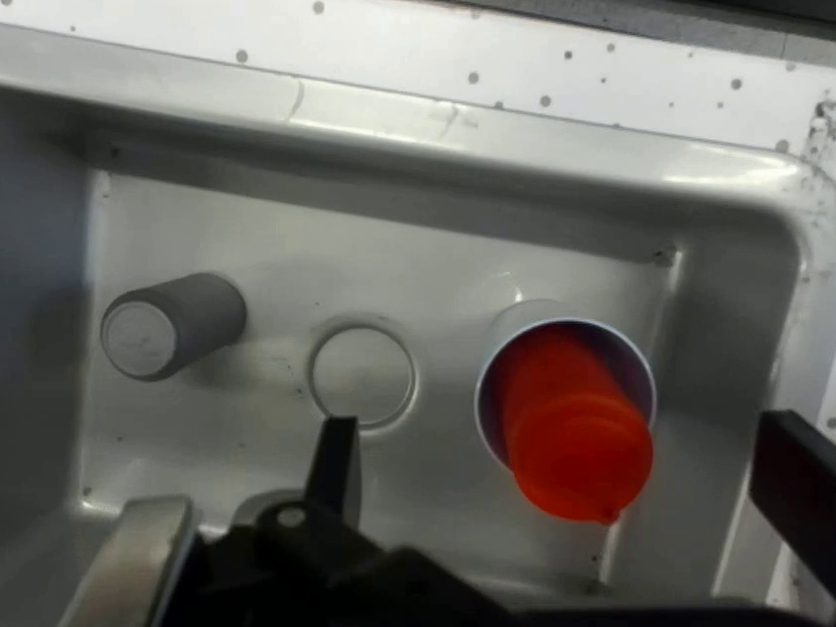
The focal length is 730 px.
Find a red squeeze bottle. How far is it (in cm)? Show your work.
Position in the image: (576, 430)
Opposite edges: (511, 468), (620, 389)
Span in pixels = √((620 - 511)² + (468 - 389)²) = 135 px
True span ≈ 3.4 cm
Depth = focal length · true span / span in pixels = 730 · 3.4 / 135 = 18.4 cm
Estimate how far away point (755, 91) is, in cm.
17.8
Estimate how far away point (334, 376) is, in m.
0.270
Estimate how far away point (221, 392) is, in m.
0.275
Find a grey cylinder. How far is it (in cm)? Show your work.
Position in the image: (179, 319)
Opposite edges: (152, 286), (193, 361)
Span in pixels = √((193 - 152)² + (361 - 286)²) = 85 px
True span ≈ 2.5 cm
Depth = focal length · true span / span in pixels = 730 · 2.5 / 85 = 21.5 cm
